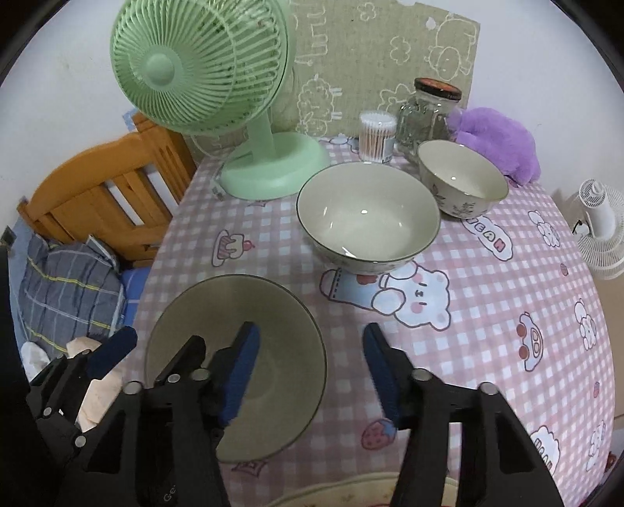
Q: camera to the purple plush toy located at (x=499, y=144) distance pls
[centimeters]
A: around 27.8 centimeters
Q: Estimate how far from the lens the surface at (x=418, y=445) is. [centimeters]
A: around 4.5 centimeters
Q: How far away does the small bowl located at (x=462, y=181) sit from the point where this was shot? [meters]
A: around 0.268 meters
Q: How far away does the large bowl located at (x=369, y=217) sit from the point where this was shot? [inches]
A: around 9.7 inches
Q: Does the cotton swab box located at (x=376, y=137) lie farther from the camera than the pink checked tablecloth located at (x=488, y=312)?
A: yes
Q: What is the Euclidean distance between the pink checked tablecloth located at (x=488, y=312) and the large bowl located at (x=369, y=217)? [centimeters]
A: around 16.9 centimeters
